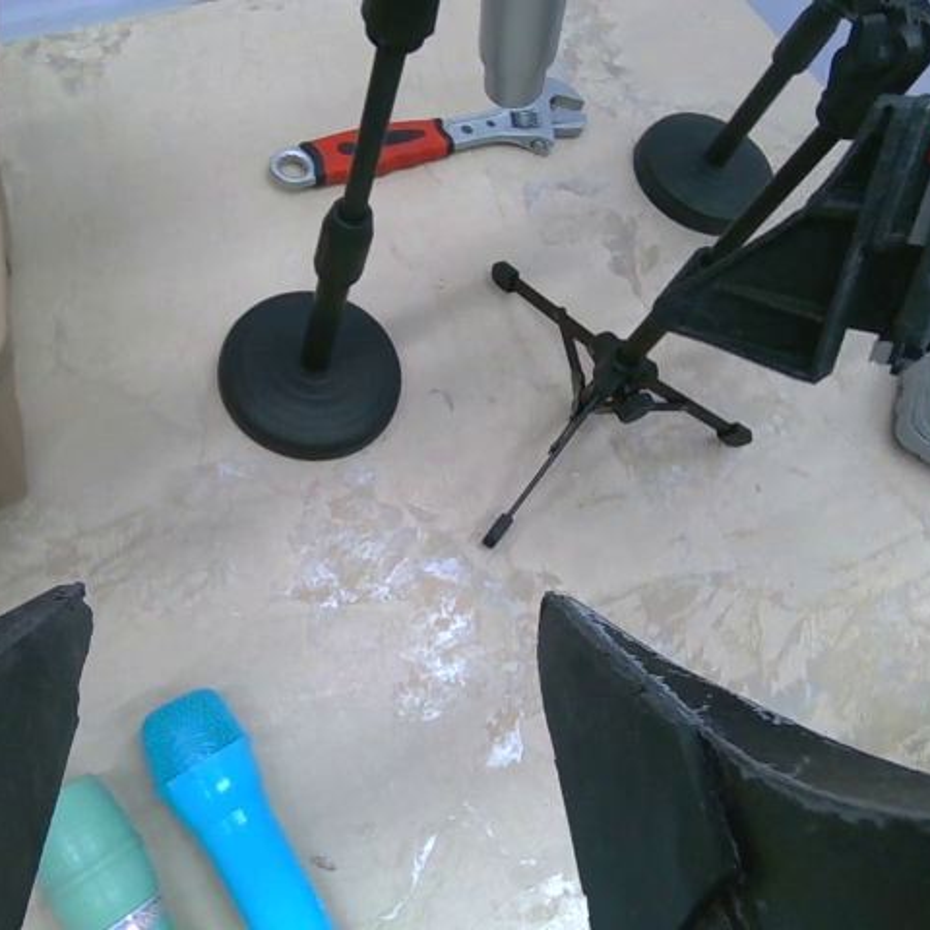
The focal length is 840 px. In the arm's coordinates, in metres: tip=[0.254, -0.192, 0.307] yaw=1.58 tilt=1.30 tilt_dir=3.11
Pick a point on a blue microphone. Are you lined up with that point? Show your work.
Blue microphone: pixel (200, 760)
Where the gripper would land if lowered straight down: (250, 773)
Offset right in the picture ≈ -0.022 m
Offset up in the picture ≈ 0.004 m
Picture right, in the arm's axes = (cos(yaw), sin(yaw)) = (cos(1.58), sin(1.58)) = (-0.009, 1.000)
Picture up, in the arm's axes = (-sin(yaw), cos(yaw)) = (-1.000, -0.009)
Move = offset right · picture right + offset up · picture up = -0.022 · (-0.009, 1.000) + 0.004 · (-1.000, -0.009) = (-0.004, -0.022) m
Target = tip + move = (0.254, -0.192) + (-0.004, -0.022) = (0.250, -0.214) m
Length of the move = √((-0.004)² + (-0.022)²) = 0.022 m
Lined up (within 0.02 m)? 0.022 ≥ 0.02, so no
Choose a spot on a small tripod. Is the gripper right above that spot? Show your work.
Small tripod: pixel (622, 392)
Where the gripper would land if lowered straight down: (250, 773)
Offset right in the picture ≈ 0.197 m
Offset up in the picture ≈ 0.206 m
Picture right, in the arm's axes = (cos(yaw), sin(yaw)) = (cos(1.58), sin(1.58)) = (-0.009, 1.000)
Picture up, in the arm's axes = (-sin(yaw), cos(yaw)) = (-1.000, -0.009)
Move = offset right · picture right + offset up · picture up = 0.197 · (-0.009, 1.000) + 0.206 · (-1.000, -0.009) = (-0.208, 0.195) m
Target = tip + move = (0.254, -0.192) + (-0.208, 0.195) = (0.046, 0.003) m
Length of the move = √((-0.208)² + 0.195²) = 0.285 m
Lined up (within 0.02 m)? 0.285 ≥ 0.02, so no
